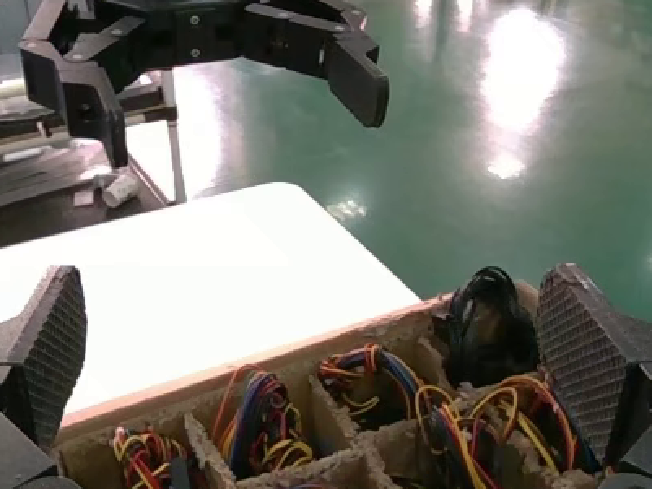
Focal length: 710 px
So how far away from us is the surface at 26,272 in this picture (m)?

1.11

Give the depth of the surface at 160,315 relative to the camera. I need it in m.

1.00

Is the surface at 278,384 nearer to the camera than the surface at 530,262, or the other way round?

surface at 278,384

